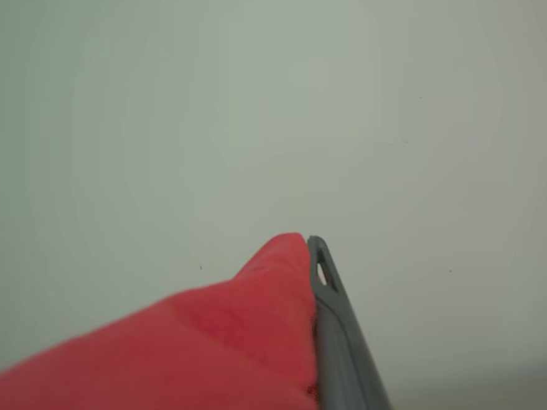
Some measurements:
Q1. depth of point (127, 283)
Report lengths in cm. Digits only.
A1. 60

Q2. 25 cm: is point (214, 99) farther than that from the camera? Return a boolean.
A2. True

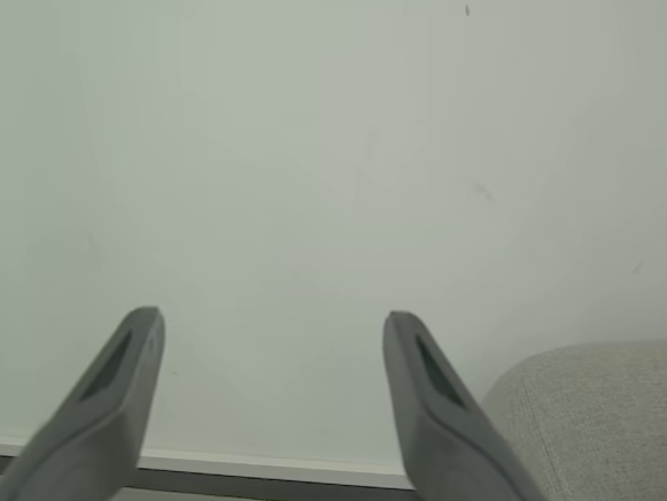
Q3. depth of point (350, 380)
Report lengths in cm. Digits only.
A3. 67

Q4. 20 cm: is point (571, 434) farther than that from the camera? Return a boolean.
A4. True

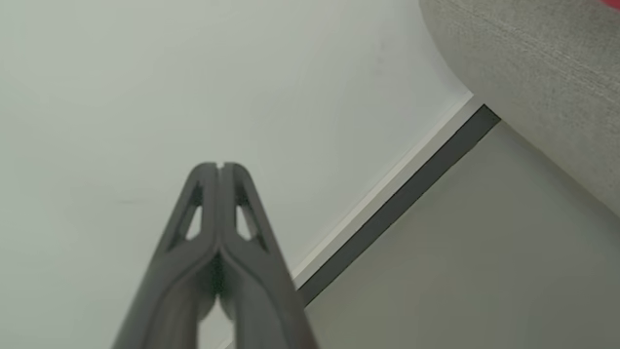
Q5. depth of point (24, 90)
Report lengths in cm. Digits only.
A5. 54

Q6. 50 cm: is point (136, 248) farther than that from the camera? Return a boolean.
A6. True

